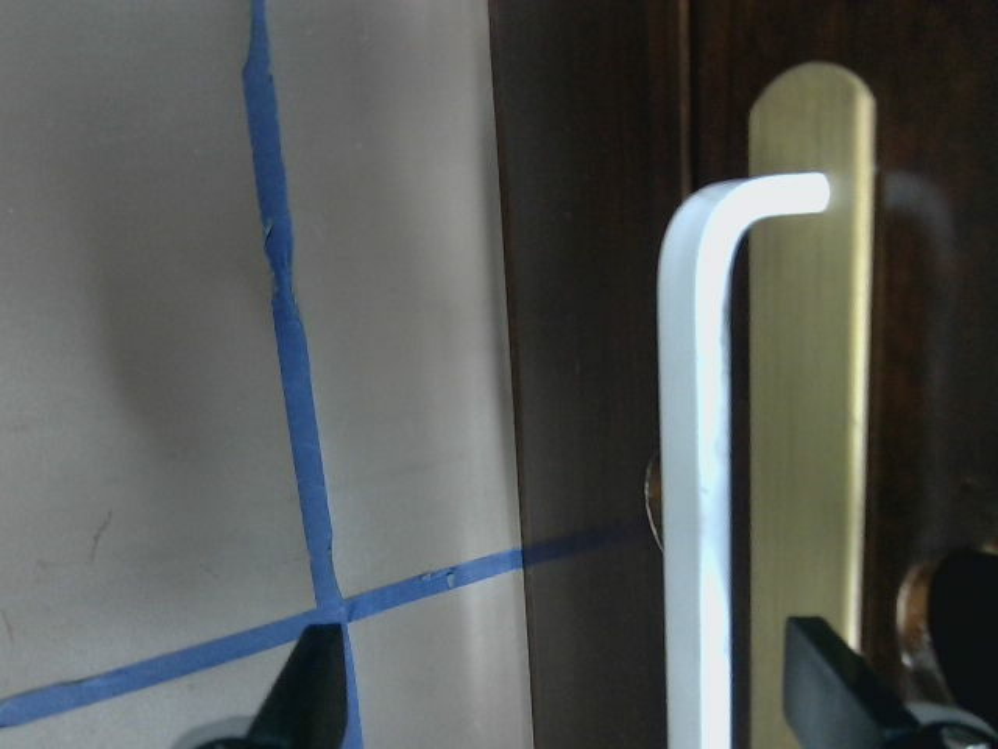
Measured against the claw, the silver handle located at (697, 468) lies right.
